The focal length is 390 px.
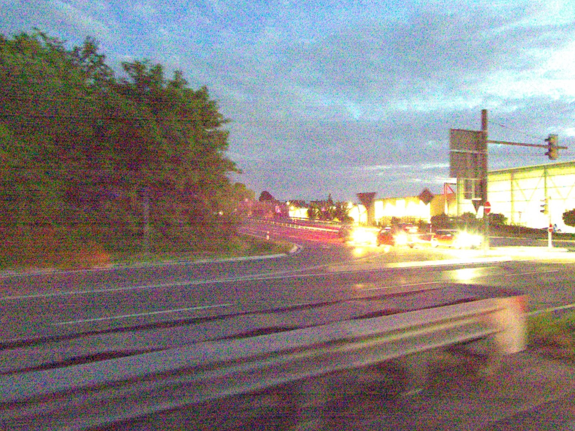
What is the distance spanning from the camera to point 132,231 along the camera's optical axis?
70.7 feet

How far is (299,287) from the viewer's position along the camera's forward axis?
9742 millimetres

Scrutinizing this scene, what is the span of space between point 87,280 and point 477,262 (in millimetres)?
15109

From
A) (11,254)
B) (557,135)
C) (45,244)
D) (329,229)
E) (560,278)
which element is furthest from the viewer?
(329,229)

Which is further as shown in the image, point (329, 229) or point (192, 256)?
point (329, 229)

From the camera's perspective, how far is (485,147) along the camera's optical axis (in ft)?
63.0

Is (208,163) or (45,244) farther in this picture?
(208,163)

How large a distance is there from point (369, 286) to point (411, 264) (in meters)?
6.46

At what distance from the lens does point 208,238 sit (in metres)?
25.9

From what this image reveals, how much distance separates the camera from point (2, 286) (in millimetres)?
10913

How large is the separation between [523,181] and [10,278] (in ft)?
246

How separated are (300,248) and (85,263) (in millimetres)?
17088

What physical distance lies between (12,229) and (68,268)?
5.09m

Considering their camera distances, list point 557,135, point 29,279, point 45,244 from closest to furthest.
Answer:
point 29,279, point 45,244, point 557,135

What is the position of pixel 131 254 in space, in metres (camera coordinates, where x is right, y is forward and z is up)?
(-7.87, 20.38, -1.92)

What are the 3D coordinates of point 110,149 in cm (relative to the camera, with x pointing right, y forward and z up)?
(-938, 2157, 337)

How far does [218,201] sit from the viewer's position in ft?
83.4

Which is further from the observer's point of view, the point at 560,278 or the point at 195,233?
the point at 195,233

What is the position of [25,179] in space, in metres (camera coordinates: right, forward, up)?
(-10.93, 17.08, 1.43)

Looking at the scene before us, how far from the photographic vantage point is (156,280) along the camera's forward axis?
1155 centimetres

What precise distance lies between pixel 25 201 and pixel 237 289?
11.9 meters

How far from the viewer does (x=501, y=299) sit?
7691 mm

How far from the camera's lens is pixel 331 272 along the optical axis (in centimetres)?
1334
